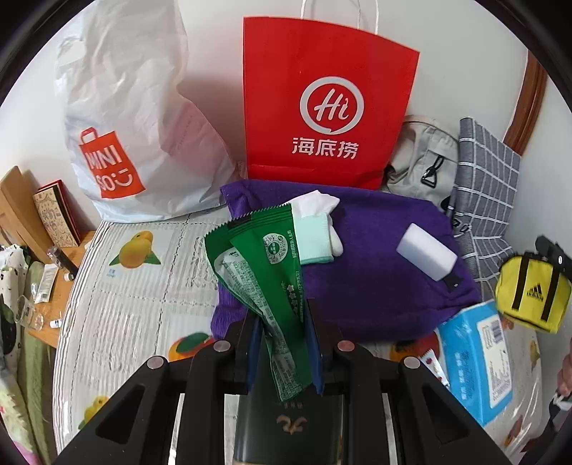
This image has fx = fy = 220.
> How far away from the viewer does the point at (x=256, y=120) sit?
about 0.254 m
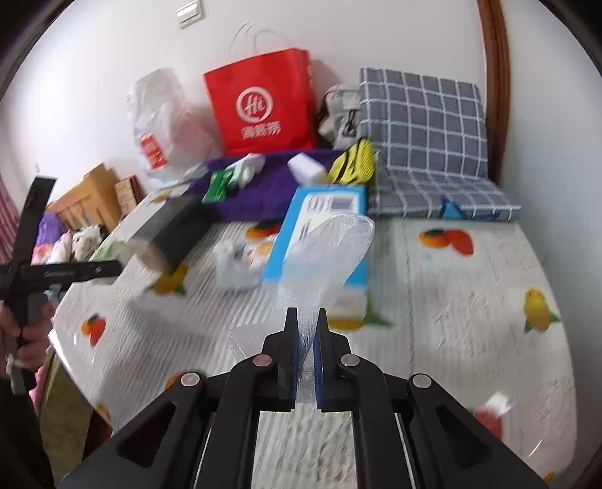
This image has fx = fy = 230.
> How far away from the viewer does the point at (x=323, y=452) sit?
about 0.133 m
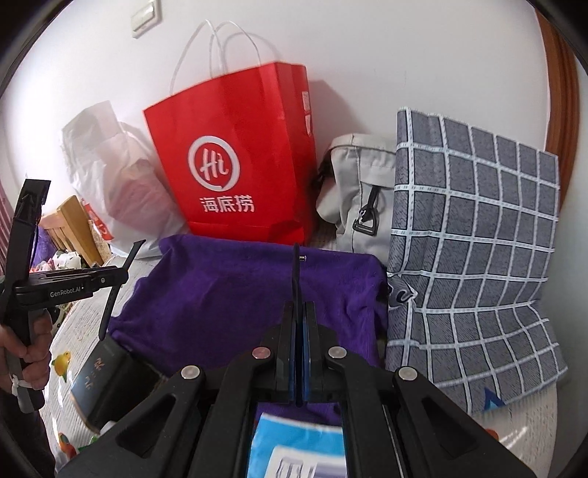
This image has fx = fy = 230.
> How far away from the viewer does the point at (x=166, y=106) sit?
about 0.232 m
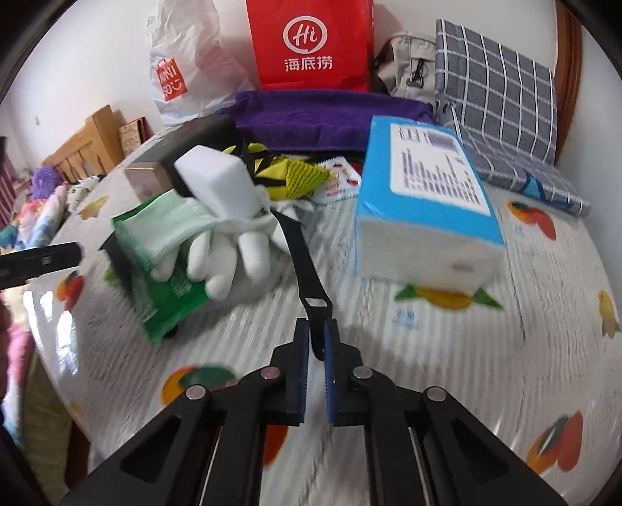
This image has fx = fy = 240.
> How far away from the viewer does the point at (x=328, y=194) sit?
about 0.212 m
